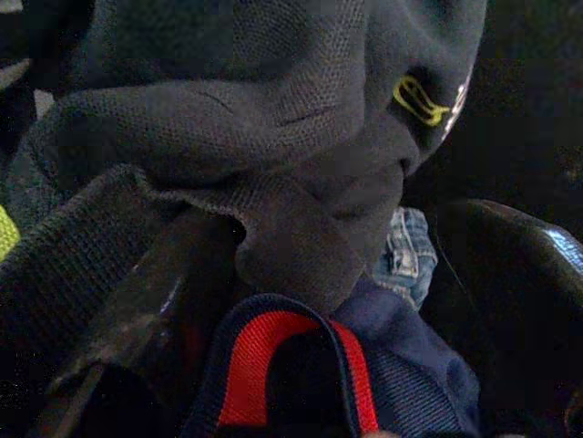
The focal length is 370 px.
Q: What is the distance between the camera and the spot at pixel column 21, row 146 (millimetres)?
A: Roughly 85 millimetres
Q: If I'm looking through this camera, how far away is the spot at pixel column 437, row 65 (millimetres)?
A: Roughly 115 millimetres
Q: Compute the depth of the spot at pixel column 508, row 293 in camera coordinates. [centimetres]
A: Roughly 7.3 centimetres
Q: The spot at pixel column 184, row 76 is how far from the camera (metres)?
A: Roughly 0.084 metres
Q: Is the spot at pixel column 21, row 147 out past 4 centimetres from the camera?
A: Yes
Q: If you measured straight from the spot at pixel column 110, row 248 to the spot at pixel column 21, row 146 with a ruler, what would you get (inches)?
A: Roughly 1.4 inches
